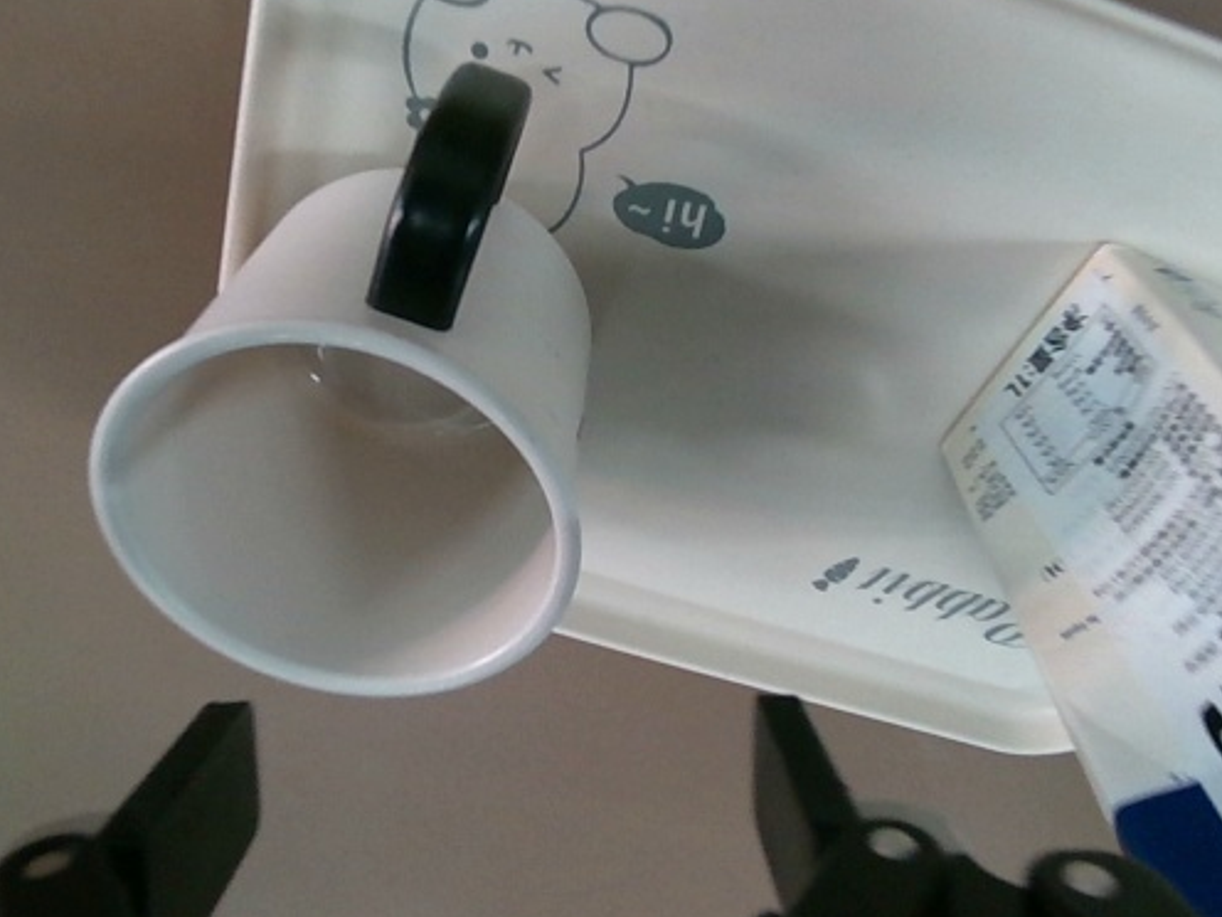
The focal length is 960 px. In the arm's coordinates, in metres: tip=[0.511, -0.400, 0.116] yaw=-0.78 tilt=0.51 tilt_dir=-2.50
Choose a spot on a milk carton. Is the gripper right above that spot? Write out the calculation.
Milk carton: at (1191, 506)
Spot straight below the gripper: (530, 591)
Offset right in the picture ~ 0.129 m
Offset up in the picture ~ 0.016 m
Picture right, in the arm's axes = (cos(yaw), sin(yaw)) = (cos(-0.78), sin(-0.78)) = (0.711, -0.703)
Picture up, in the arm's axes = (-sin(yaw), cos(yaw)) = (0.703, 0.711)
Move = offset right * picture right + offset up * picture up = 0.129 * (0.711, -0.703) + 0.016 * (0.703, 0.711) = (0.103, -0.079) m
Target = tip + move = (0.511, -0.400) + (0.103, -0.079) = (0.614, -0.479) m
Length of the move = sqrt(0.103**2 + (-0.079)**2) = 0.130 m
Lined up (within 0.02 m)? 0.130 >= 0.02, so no
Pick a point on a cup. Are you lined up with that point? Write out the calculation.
Cup: at (351, 479)
Spot straight below the gripper: (530, 591)
Offset right in the picture ~ -0.054 m
Offset up in the picture ~ -0.020 m, ignoring height (the point only appears above the landing spot because of the viewpoint)
Picture right, in the arm's axes = (cos(yaw), sin(yaw)) = (cos(-0.78), sin(-0.78)) = (0.711, -0.703)
Picture up, in the arm's axes = (-sin(yaw), cos(yaw)) = (0.703, 0.711)
Move = offset right * picture right + offset up * picture up = -0.054 * (0.711, -0.703) + (-0.020) * (0.703, 0.711) = (-0.052, 0.024) m
Target = tip + move = (0.511, -0.400) + (-0.052, 0.024) = (0.459, -0.376) m
Length of the move = sqrt((-0.052)**2 + 0.024**2) = 0.057 m
Lined up (within 0.02 m)? 0.057 >= 0.02, so no
